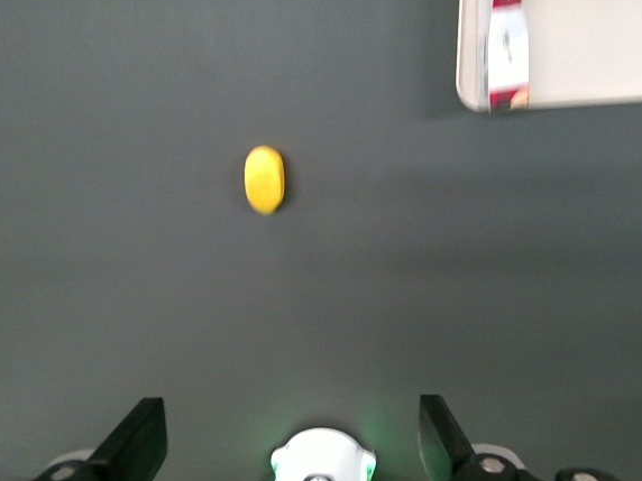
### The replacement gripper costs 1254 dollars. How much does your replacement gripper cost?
1254 dollars

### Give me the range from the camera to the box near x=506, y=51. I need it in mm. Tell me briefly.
Around 510 millimetres.

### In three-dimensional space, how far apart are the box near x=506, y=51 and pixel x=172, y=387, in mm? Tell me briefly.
My estimate is 703 millimetres.

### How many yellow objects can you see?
You can see one yellow object.

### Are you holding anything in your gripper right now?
No, your gripper is open and holding nothing.

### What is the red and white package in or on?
It is in the pale tray.

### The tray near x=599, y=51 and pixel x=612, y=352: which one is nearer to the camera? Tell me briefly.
The tray near x=599, y=51, I think.

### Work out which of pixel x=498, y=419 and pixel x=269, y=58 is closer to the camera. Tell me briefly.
Pixel x=269, y=58 is in front.

